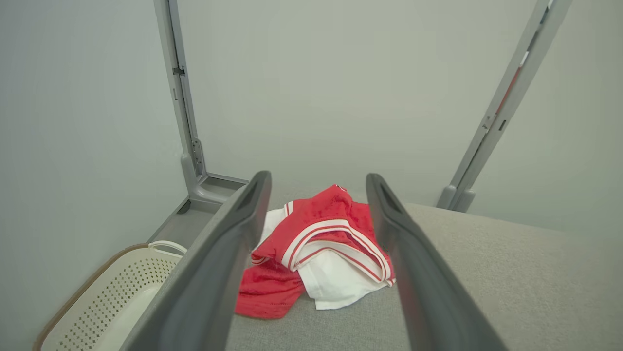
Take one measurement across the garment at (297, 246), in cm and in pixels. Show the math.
Physical span ≈ 16.6 cm
Edges: (283, 208), (322, 309)
Span in the image = sqrt((322 - 283)^2 + (309 - 208)^2) = 108 px
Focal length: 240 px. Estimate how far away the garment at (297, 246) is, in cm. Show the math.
Depth = focal length * physical span / span in the image = 240 * 16.6 / 108 = 36.9 cm
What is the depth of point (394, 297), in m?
0.333
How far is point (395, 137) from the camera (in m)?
0.788
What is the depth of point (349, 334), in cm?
29.2
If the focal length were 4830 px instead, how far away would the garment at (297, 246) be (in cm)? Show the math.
Depth = focal length * physical span / span in the image = 4830 * 16.6 / 108 = 742.4 cm
